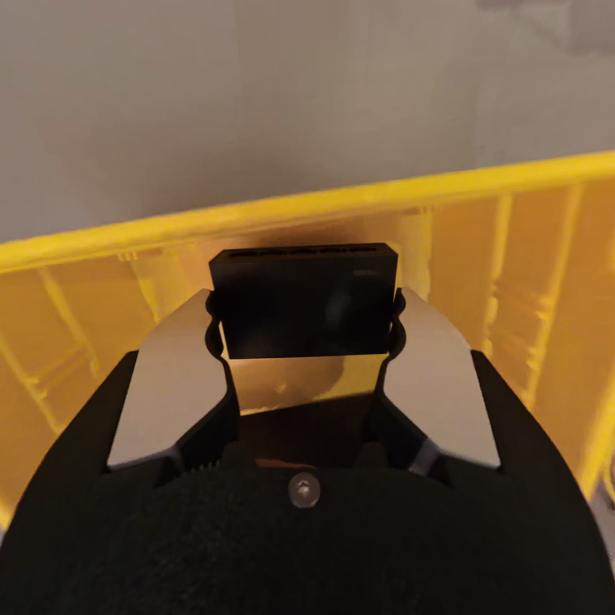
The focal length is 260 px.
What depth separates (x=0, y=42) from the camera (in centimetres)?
12.1

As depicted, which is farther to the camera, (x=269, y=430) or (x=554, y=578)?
(x=269, y=430)

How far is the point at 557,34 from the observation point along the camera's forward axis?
0.431 ft

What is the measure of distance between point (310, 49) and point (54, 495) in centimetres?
18.8

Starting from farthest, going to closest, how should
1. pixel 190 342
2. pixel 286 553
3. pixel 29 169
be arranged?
pixel 29 169 → pixel 190 342 → pixel 286 553

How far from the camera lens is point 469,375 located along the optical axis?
77mm

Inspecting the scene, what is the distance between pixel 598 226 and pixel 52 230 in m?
0.25

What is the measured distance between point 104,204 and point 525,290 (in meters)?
0.22

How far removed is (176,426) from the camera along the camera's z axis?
6.4cm

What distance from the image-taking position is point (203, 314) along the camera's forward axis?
0.10 m

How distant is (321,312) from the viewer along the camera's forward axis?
0.12 meters

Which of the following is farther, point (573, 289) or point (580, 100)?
point (580, 100)

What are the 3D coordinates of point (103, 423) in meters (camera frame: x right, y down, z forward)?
(-0.050, 0.028, 0.065)

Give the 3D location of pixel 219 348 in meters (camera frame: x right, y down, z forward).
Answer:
(-0.035, 0.016, 0.104)

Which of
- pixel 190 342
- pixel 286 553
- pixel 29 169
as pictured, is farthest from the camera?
pixel 29 169

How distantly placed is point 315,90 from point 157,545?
0.586 feet

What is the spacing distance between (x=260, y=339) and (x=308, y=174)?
0.318 feet

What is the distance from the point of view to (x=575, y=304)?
3.60 inches

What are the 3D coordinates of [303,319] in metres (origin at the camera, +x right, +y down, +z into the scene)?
(-0.002, 0.006, 0.125)

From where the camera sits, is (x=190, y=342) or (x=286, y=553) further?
(x=190, y=342)

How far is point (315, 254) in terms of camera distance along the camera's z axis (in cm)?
11.8

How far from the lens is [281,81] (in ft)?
0.43

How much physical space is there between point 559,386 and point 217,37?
0.705 feet
